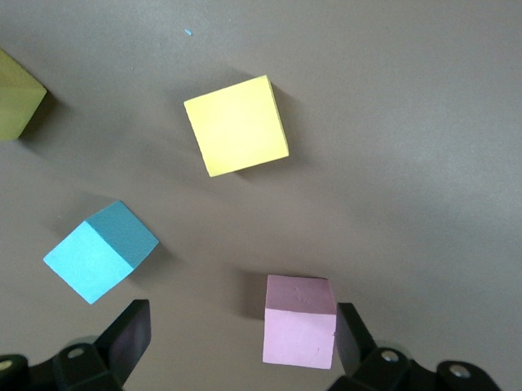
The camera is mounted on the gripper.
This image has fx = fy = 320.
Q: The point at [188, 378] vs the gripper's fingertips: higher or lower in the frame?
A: lower
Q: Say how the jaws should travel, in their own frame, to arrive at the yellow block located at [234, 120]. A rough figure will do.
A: left 1 cm; up 11 cm; forward 8 cm
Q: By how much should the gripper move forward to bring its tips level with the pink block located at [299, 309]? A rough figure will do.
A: roughly 11 cm
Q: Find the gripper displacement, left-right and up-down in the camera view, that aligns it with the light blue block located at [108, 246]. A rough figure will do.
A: left 12 cm; up 1 cm
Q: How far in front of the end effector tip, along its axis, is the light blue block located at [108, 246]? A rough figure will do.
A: roughly 11 cm
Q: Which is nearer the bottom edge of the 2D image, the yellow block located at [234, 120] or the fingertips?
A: the fingertips
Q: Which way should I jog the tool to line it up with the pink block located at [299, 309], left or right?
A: right
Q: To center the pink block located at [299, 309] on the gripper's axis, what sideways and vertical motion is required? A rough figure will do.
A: right 4 cm; down 5 cm
